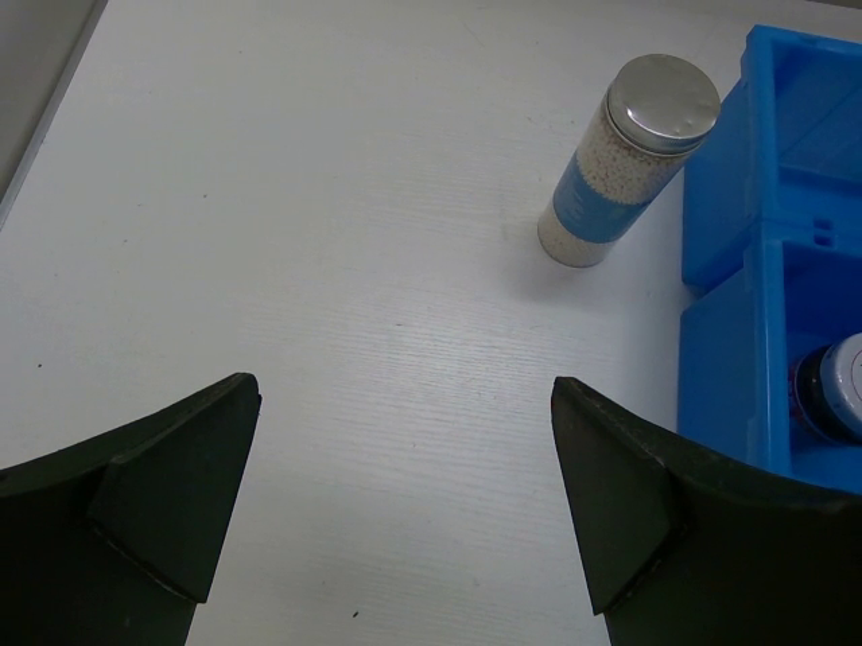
In reality, the polished lid at (663,101) is 0.05 m wide.
The Euclidean distance from the polished lid at (663,101) to the blue bin at (806,162) measures 0.25 m.
The camera's distance to the blue bin at (806,162) comes out to 0.43 m.
